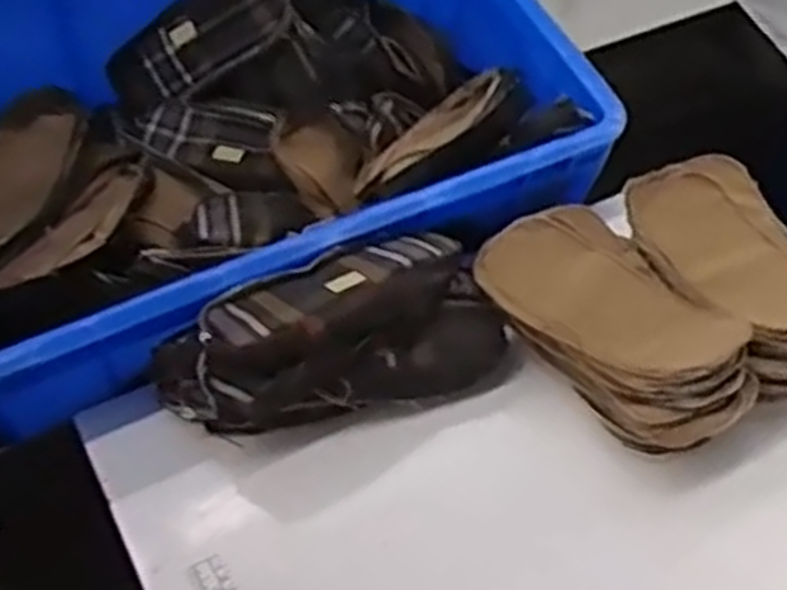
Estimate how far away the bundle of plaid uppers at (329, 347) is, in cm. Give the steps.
Edge pixels: (152, 383), (500, 312)
Real size: about 23.7 cm
Size in pixels = sqrt((500 - 152)^2 + (383 - 312)^2) = 355 px
Focal length: about 1010 px
Depth = focal length * real size / size in pixels = 1010 * 23.7 / 355 = 67.4 cm
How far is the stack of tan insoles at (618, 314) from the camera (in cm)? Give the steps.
Edge pixels: (521, 218), (723, 432)
Real size: about 19.2 cm
Size in pixels = sqrt((723 - 521)^2 + (432 - 218)^2) = 294 px
Depth = focal length * real size / size in pixels = 1010 * 19.2 / 294 = 66.0 cm
